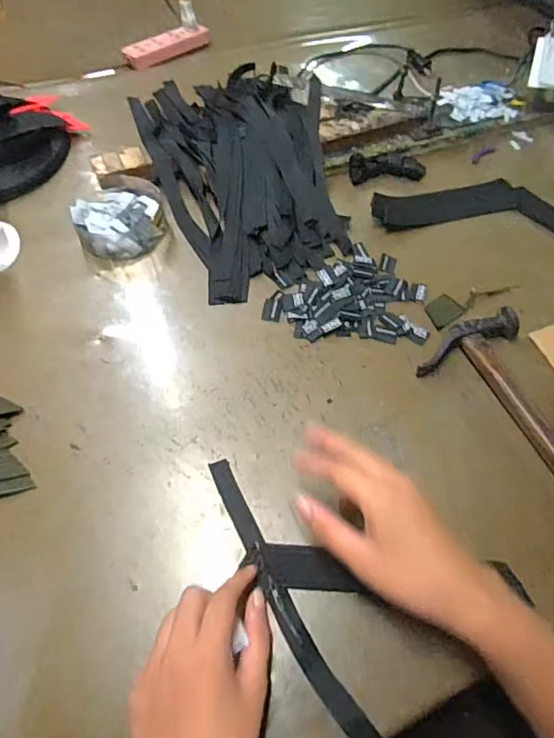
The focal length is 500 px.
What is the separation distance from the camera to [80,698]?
1.265ft

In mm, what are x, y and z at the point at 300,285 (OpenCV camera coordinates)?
(29, -97, 550)

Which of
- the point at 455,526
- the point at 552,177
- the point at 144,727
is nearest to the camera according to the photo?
the point at 144,727

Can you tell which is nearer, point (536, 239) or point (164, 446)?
point (164, 446)

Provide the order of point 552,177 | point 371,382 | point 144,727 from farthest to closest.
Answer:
point 552,177 → point 371,382 → point 144,727

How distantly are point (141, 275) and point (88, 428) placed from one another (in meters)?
0.181

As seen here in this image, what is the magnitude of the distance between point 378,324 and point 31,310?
1.194 feet

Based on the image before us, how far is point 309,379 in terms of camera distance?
499 mm

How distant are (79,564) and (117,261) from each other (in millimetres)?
308

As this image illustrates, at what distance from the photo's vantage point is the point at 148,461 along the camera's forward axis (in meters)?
0.461

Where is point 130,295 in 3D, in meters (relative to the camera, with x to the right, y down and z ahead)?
(-0.155, -0.085, 0.552)

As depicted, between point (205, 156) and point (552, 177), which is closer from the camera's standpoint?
point (205, 156)

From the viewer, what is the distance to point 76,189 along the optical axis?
632 mm

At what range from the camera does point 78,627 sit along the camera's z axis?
0.405 meters

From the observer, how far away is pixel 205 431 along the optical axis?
475 millimetres

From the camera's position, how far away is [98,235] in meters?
0.555

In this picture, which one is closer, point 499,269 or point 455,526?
point 455,526

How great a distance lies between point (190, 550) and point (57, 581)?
99 mm

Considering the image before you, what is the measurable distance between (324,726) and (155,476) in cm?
22.1

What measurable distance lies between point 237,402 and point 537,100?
0.637 m

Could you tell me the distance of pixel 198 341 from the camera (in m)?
0.521

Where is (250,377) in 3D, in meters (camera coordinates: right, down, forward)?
(-0.023, 0.004, 0.501)

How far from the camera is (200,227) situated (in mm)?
587
